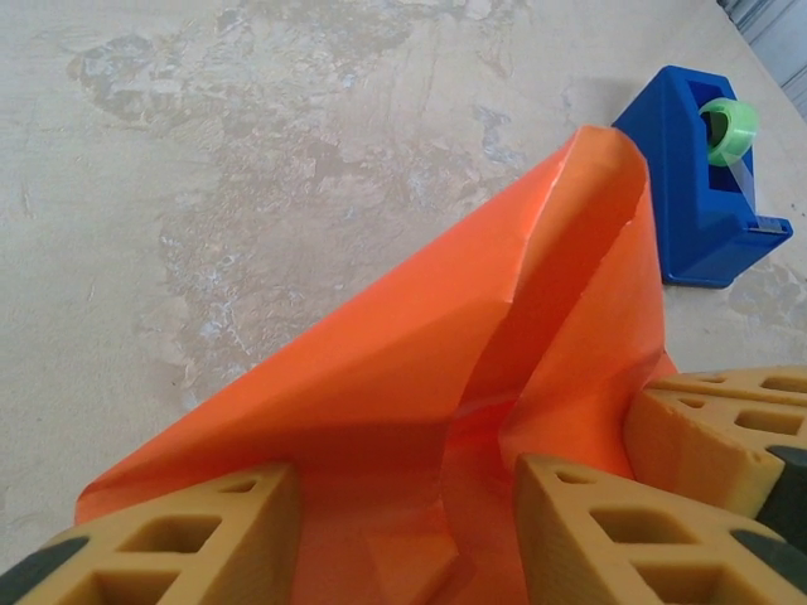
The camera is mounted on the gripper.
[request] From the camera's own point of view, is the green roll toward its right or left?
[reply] right
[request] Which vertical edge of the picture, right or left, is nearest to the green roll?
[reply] right
